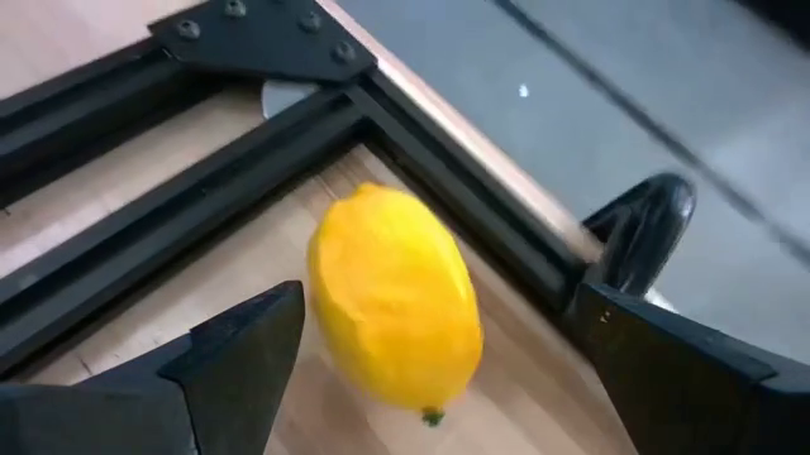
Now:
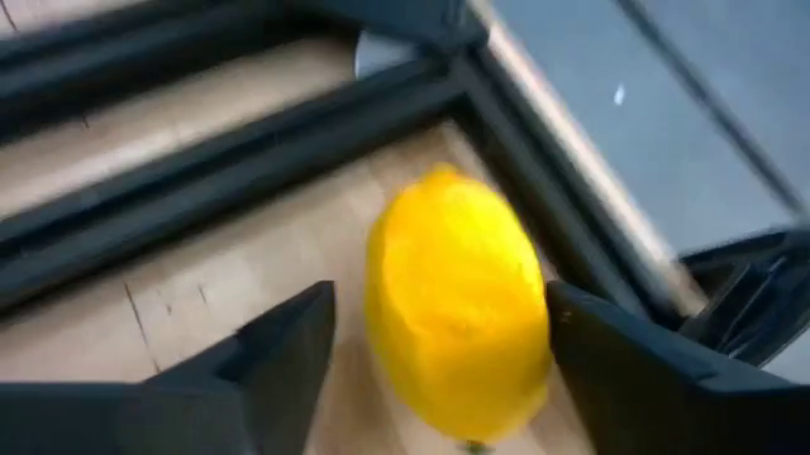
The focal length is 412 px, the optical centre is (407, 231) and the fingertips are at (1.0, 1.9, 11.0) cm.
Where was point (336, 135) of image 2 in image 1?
[259, 173]
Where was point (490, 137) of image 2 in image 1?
[398, 151]
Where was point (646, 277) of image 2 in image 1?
[554, 242]
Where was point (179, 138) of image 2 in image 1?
[108, 209]
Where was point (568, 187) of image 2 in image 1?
[475, 181]
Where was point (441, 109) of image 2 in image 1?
[348, 134]
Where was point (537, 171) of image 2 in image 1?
[444, 172]
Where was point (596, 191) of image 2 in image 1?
[498, 180]
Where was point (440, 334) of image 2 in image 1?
[379, 316]
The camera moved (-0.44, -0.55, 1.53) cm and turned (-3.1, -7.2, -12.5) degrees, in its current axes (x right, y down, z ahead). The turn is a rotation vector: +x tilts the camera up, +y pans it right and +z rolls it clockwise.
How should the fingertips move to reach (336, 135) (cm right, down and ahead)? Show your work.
In image 1: (259, 173)
Lens distortion: small
Corrected for the turn = (259, 173) rotated by (3.1, 7.2, 12.5) degrees = (331, 128)
Disparity in y = 128 - 135 = -7 px, too small to triangulate
Estimated depth: about 12.8 cm
Right of the camera = (x - centre x) * depth / focal length = (336 - 407) * 12.8 / 412 = -2.2 cm
Down from the camera = (y - centre y) * depth / focal length = (135 - 231) * 12.8 / 412 = -3.0 cm
From the fingertips = (right, down, depth) - fingertips = (-2.2, -3.0, 12.8) - (1.0, 1.9, 11.0) = (-3.2, -4.9, 1.8) cm
Would the fingertips close on that exact spot? no
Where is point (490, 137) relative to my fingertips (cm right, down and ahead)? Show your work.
In image 1: (398, 151)
Lens distortion: small
Corrected for the turn = (398, 151) rotated by (3.1, 7.2, 12.5) degrees = (470, 133)
Disparity in x = 470 - 490 = -20 px
Pixels from centre = 470 - 407 = 63 px
Depth = (focal length * move right - pixels from centre * move ahead) / disparity = (412 * (-0.44) - 63 * 1.53) / (-20) = (-181.28 - 96.39) / (-20) = -277.67 / (-20) = 13.9 cm
Right of the camera = (x - centre x) * depth / focal length = (490 - 407) * 13.9 / 412 = 2.8 cm
Down from the camera = (y - centre y) * depth / focal length = (137 - 231) * 13.9 / 412 = -3.2 cm
From the fingertips = (right, down, depth) - fingertips = (2.8, -3.2, 13.9) - (1.0, 1.9, 11.0) = (1.8, -5.1, 2.9) cm
Would the fingertips close on that exact spot? no
